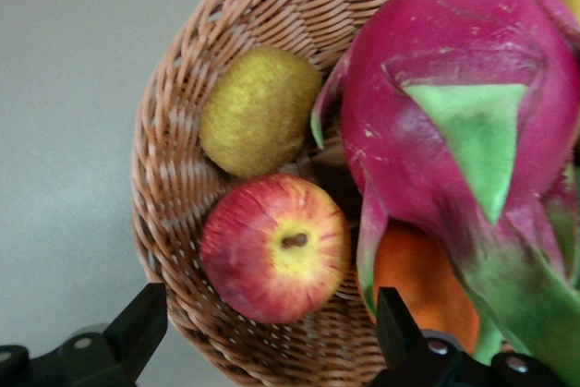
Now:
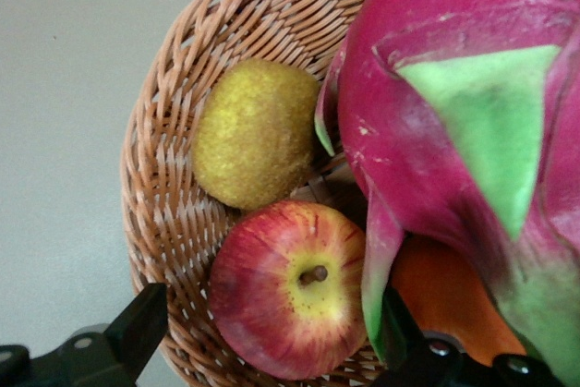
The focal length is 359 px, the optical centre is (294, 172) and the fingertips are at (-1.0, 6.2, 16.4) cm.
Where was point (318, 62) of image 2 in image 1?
[321, 54]
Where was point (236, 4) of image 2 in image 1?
out of view
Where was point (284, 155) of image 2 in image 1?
[284, 136]
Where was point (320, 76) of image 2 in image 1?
[321, 67]
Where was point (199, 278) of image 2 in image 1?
[191, 230]
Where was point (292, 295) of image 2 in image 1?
[275, 253]
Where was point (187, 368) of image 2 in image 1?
[171, 305]
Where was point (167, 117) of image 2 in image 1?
[185, 83]
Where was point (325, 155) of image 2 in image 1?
[314, 141]
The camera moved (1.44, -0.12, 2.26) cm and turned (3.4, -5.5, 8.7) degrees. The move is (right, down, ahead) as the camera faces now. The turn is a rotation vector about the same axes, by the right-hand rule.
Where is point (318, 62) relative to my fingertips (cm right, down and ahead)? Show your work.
In image 1: (321, 54)
Lens distortion: small
With the camera's turn undone = (321, 54) rotated by (-3.4, 5.5, -8.7) degrees = (339, 71)
Shift in x = 339 - 318 = 21 px
Pixels from centre = 339 - 294 = 45 px
Depth = (focal length * move right - pixels from centre * move ahead) / shift = (359 * 1.44 - 45 * 2.26) / 21 = (516.96 - 101.7) / 21 = 415.26 / 21 = 19.8 cm
Right of the camera = (x - centre x) * depth / focal length = (318 - 294) * 19.8 / 359 = 1.3 cm
Down from the camera = (y - centre y) * depth / focal length = (62 - 172) * 19.8 / 359 = -6.1 cm
From the fingertips = (right, down, depth) - fingertips = (1.3, -6.1, 19.8) - (-1.0, 6.2, 16.4) = (2.3, -12.3, 3.4) cm
Between the fingers? no
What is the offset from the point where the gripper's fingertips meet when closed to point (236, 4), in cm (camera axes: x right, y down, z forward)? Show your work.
In image 1: out of view, so can't triangulate
Depth by eye: about 14.8 cm
Right of the camera = (x - centre x) * depth / focal length = (236 - 294) * 14.8 / 359 = -2.4 cm
Down from the camera = (y - centre y) * depth / focal length = (4 - 172) * 14.8 / 359 = -6.9 cm
From the fingertips = (right, down, depth) - fingertips = (-2.4, -6.9, 14.8) - (-1.0, 6.2, 16.4) = (-1.4, -13.1, -1.6) cm
Between the fingers? no
